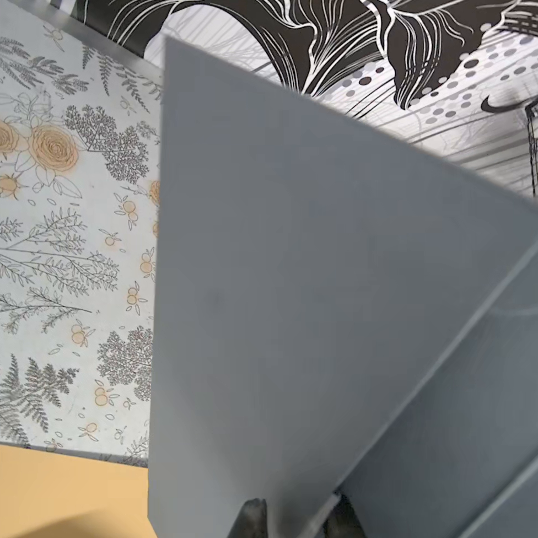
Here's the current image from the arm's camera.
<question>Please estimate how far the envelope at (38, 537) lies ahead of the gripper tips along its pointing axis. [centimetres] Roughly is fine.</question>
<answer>13 cm</answer>
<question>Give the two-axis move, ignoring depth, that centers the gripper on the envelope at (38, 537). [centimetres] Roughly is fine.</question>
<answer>Left: 21 cm and down: 22 cm</answer>
